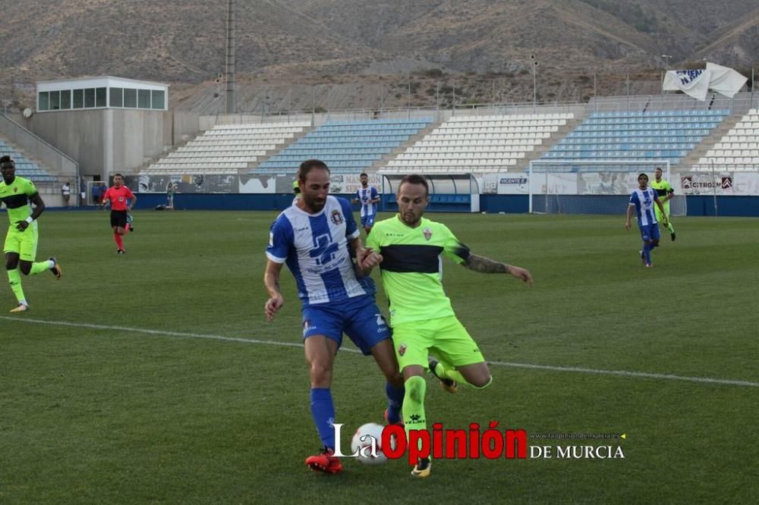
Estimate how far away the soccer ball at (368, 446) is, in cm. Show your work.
Endpoints: (368, 422), (368, 464)
Physical span ≈ 24.7 cm
Span in pixels = 464 − 422 = 42 px
Focal length ≈ 1130 px
Distance = focal length × physical span ÷ span in pixels = 1130 × 24.7 ÷ 42 = 664.5 cm
